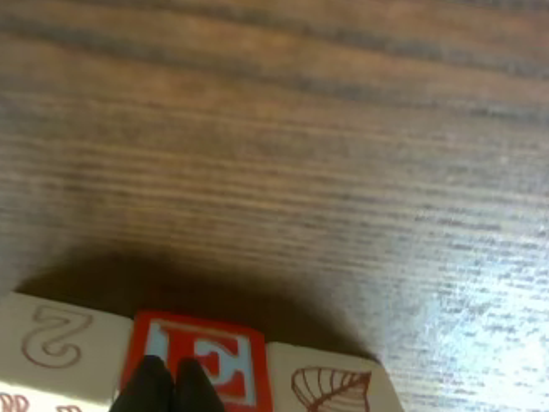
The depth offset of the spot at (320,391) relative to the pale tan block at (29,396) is 2.2cm.
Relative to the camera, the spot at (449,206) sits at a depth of 12.4cm.
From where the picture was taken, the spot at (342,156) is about 11.8cm away.
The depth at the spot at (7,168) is 11.1cm.
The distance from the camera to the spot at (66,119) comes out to 10.8cm.
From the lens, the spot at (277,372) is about 12.1cm away.
